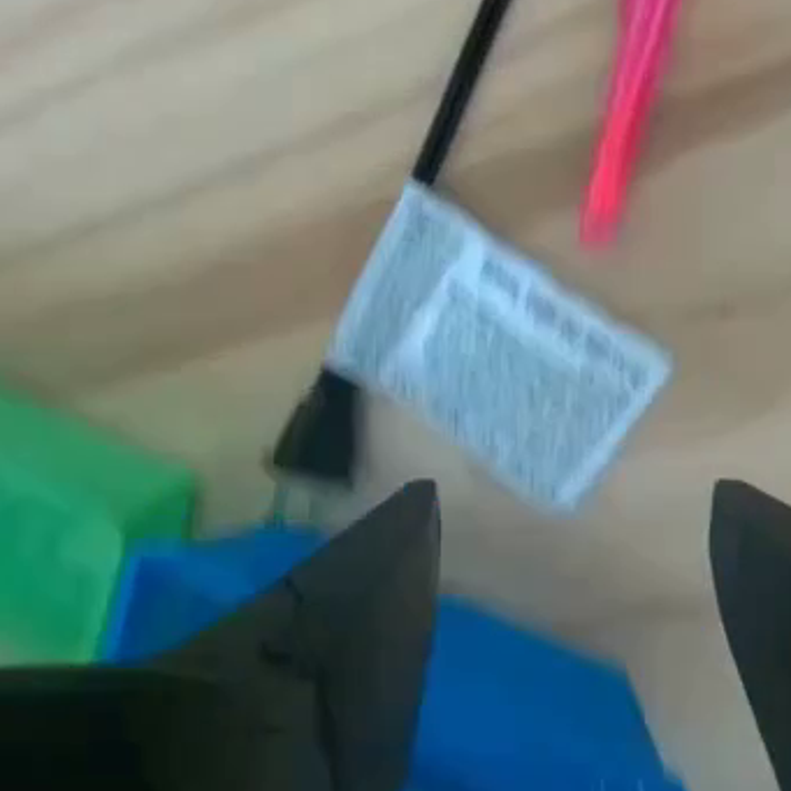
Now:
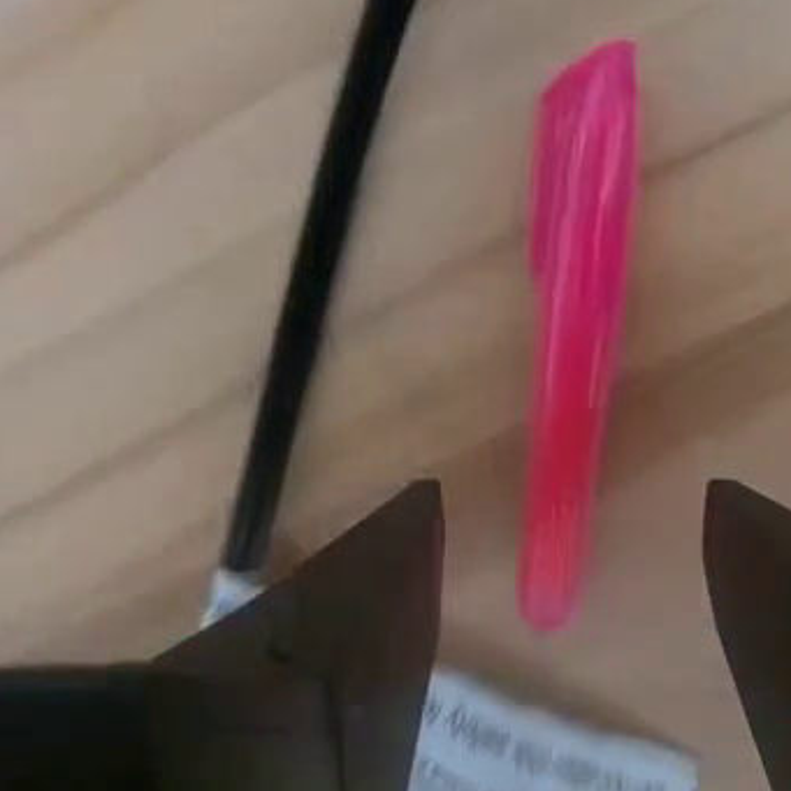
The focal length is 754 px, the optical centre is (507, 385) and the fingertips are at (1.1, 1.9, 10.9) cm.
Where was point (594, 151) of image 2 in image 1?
out of view
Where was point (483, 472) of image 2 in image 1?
[569, 151]
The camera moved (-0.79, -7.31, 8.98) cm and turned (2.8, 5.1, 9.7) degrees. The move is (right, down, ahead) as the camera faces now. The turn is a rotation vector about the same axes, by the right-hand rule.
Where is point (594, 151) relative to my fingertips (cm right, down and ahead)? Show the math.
Same point in image 1: out of view, so can't triangulate
Estimated depth ≈ 11.3 cm
Right of the camera = (x − centre x) × depth ÷ focal length = (594 − 507) × 11.3 ÷ 754 = 1.3 cm
Down from the camera = (y − centre y) × depth ÷ focal length = (151 − 385) × 11.3 ÷ 754 = -3.5 cm
From the fingertips = (right, down, depth) − fingertips = (1.3, -3.5, 11.3) − (1.1, 1.9, 10.9) = (0.2, -5.4, 0.4) cm
Would the fingertips close on that exact spot? no
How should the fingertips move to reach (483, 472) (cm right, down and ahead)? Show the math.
Same point in image 1: (569, 151)
Lens distortion: small
With the camera's turn undone = (569, 151) rotated by (-2.8, -5.1, -9.7) degrees = (465, 190)
Shift in y = 190 − 472 = -282 px
Pixels from centre = 190 − 385 = -195 px
Depth = (focal length × move down − pixels from centre × move ahead) ÷ shift = (754 × (-7.31) − (-195) × 8.98) ÷ (-282) = (-5511.74 − (-1751.1)) ÷ (-282) = -3760.64 ÷ (-282) = 13.3 cm
Right of the camera = (x − centre x) × depth ÷ focal length = (483 − 507) × 13.3 ÷ 754 = -0.4 cm
Down from the camera = (y − centre y) × depth ÷ focal length = (472 − 385) × 13.3 ÷ 754 = 1.5 cm
From the fingertips = (right, down, depth) − fingertips = (-0.4, 1.5, 13.3) − (1.1, 1.9, 10.9) = (-1.5, -0.4, 2.4) cm
Would the fingertips close on that exact spot? no
